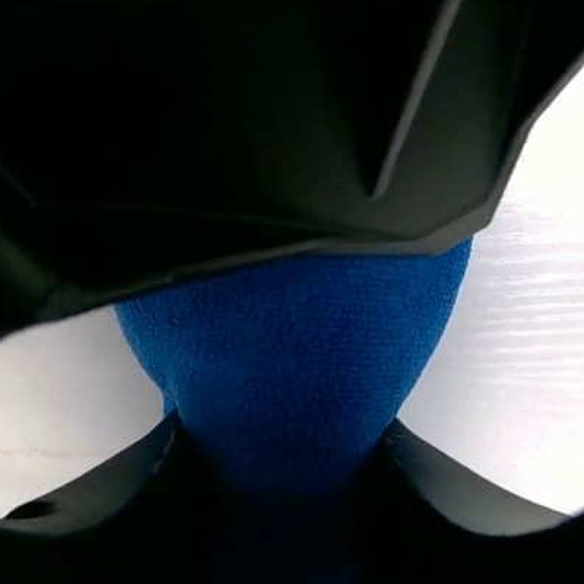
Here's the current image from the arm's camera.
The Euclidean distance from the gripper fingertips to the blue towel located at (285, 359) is 61 millimetres.
